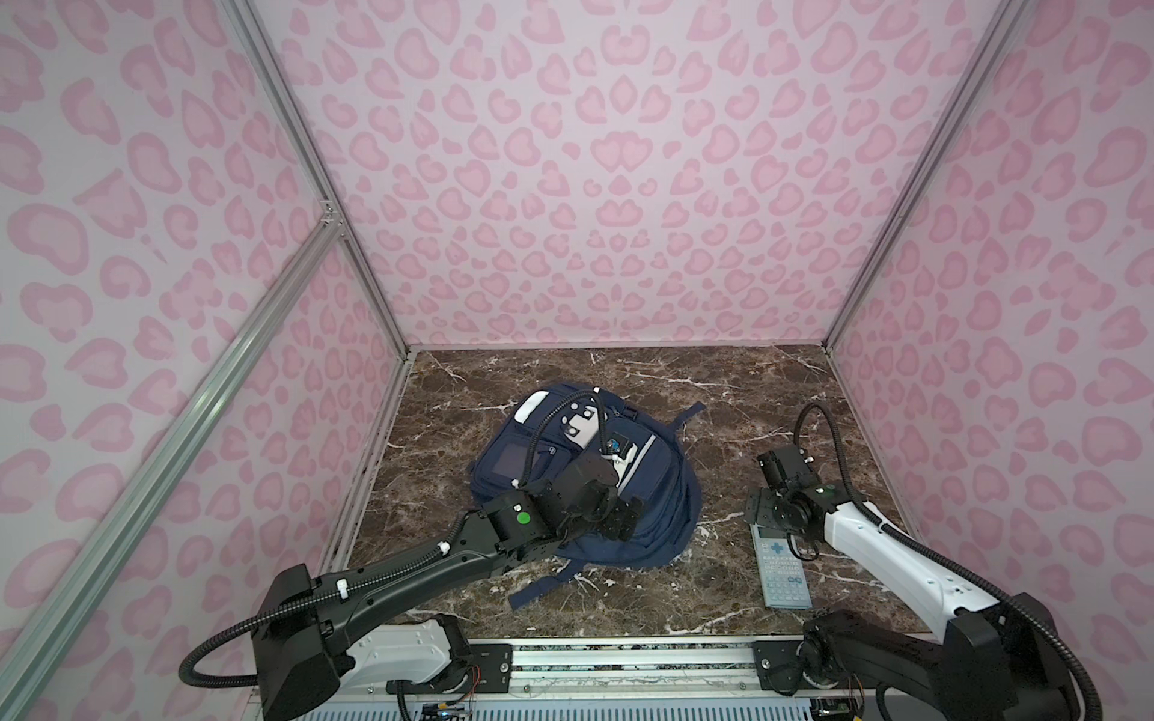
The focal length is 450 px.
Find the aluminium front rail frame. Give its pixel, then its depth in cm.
(579, 674), 74.9 cm
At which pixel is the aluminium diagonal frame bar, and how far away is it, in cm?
(242, 332), 71.0 cm
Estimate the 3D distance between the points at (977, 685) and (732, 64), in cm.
91.6
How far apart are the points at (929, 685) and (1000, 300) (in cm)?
64.1
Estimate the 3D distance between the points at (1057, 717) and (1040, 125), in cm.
80.0
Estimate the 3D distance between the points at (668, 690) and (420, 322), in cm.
100.3
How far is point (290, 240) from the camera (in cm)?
84.1
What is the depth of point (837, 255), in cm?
106.3
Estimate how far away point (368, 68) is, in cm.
77.5
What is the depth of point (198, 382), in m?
0.642
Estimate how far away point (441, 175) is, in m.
0.918
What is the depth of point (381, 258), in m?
1.063
